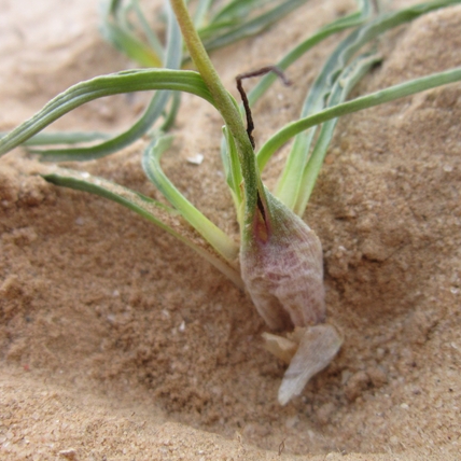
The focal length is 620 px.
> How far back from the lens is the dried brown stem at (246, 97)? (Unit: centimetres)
8.9 cm.
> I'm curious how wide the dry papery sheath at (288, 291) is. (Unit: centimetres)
1.2 cm.
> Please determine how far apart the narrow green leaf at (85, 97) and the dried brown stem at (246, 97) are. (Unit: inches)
0.9 in.
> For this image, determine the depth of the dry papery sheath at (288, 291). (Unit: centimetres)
10.3 cm.
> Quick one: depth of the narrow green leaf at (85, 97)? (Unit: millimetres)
92 mm.
